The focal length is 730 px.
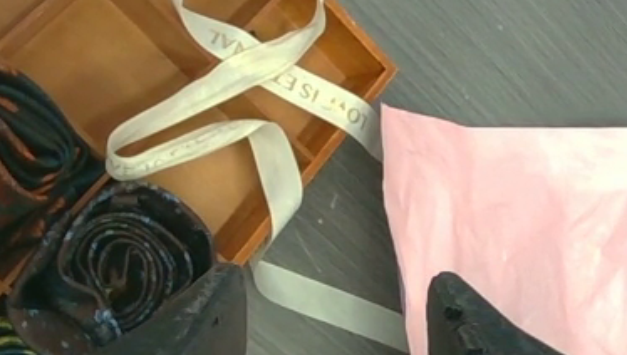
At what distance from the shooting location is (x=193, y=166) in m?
0.454

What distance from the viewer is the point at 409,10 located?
54.9 centimetres

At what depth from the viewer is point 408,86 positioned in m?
0.539

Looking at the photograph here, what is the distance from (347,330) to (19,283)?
0.226 meters

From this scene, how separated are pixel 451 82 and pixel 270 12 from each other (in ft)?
0.555

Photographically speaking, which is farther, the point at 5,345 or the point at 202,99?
the point at 202,99

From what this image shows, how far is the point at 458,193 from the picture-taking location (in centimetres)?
52.6

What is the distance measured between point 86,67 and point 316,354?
0.232m

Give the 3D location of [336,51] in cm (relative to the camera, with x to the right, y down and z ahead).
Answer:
(1.6, -8.6, 49.5)

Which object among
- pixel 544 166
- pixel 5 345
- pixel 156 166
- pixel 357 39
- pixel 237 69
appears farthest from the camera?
pixel 544 166

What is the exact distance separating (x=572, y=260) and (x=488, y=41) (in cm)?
19.1

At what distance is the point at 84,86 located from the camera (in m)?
0.434

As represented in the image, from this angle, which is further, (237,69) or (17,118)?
(237,69)

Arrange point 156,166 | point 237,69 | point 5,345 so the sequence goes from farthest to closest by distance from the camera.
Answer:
1. point 237,69
2. point 156,166
3. point 5,345

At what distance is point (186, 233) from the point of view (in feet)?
1.290

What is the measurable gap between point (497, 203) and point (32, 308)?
343 mm

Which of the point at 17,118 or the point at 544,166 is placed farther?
the point at 544,166

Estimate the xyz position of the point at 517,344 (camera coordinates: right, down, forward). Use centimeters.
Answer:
(2.8, 2.3, 9.6)

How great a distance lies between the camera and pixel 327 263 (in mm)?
492

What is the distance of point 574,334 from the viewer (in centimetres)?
57.3

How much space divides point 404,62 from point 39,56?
254mm

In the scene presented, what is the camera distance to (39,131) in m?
0.363

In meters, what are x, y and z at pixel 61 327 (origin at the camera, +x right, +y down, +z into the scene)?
(-0.123, 0.074, 0.359)
